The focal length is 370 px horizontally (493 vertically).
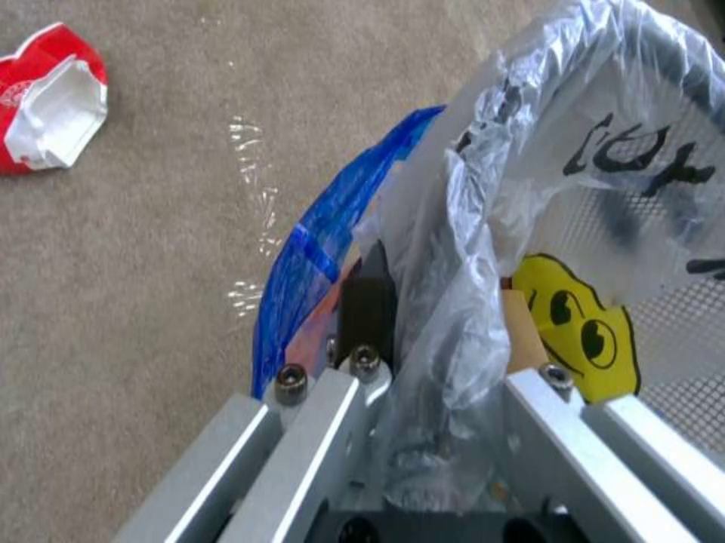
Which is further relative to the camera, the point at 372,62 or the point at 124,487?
the point at 372,62

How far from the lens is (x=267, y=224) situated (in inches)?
17.51

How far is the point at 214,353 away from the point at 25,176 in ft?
0.713

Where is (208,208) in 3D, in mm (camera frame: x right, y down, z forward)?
(-175, -54, 419)

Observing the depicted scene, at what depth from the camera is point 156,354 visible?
0.354m

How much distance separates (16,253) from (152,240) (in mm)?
108

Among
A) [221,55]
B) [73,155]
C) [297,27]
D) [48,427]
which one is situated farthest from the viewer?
[297,27]

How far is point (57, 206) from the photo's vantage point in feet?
1.160

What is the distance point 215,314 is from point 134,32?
0.284m

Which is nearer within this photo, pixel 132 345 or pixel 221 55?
pixel 132 345

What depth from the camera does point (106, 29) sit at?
1.401 feet

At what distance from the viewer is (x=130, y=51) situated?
43.2cm

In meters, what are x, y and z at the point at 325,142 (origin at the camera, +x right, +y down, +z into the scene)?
(-0.052, -0.136, 0.521)

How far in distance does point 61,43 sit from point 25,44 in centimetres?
3.0

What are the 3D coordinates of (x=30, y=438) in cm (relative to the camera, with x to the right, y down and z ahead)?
(-27.0, 10.2, 29.7)

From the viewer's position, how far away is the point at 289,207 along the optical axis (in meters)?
0.464

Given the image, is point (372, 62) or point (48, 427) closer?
point (48, 427)

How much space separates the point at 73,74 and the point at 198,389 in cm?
26.7

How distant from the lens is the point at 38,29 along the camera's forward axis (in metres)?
0.392

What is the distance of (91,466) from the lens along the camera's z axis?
309 mm

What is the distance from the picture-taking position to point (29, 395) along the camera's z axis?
0.305 metres

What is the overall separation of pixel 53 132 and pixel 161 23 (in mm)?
178

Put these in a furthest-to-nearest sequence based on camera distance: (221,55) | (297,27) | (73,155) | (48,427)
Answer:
1. (297,27)
2. (221,55)
3. (73,155)
4. (48,427)
